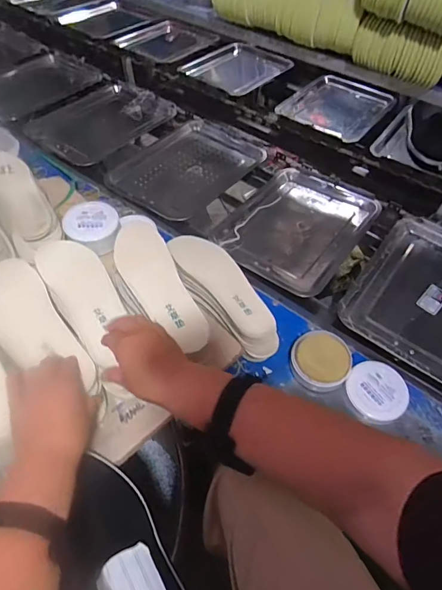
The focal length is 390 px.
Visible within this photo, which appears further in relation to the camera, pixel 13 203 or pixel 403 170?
pixel 403 170

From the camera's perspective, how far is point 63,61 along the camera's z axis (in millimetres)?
1298

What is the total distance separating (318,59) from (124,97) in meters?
0.725

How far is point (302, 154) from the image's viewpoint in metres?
1.276

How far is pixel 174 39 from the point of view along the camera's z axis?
1.924 metres

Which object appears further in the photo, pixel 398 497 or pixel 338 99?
pixel 338 99

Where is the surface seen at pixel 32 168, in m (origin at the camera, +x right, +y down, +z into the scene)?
(-0.493, -0.332, 1.019)

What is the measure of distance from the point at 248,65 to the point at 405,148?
174.2 centimetres

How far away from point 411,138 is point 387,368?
2.719ft

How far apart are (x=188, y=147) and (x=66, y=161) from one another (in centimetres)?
31.5

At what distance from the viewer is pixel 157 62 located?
137.3 centimetres

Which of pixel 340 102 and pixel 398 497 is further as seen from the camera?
pixel 340 102

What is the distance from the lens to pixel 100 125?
47.73 inches

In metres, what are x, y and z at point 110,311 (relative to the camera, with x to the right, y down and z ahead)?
(-0.159, 0.024, 0.561)

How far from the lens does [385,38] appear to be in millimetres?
542

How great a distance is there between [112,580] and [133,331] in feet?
0.989

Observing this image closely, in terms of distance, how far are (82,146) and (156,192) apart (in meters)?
0.480

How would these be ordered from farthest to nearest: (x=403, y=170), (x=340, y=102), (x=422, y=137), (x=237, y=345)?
1. (x=340, y=102)
2. (x=422, y=137)
3. (x=403, y=170)
4. (x=237, y=345)

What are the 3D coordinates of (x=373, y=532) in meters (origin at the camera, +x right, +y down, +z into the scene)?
(0.126, 0.196, 0.318)

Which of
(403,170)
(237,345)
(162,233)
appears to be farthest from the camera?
(403,170)

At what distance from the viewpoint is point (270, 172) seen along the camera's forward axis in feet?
3.356

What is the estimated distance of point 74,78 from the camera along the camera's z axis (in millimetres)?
1235

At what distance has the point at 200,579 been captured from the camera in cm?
78.8
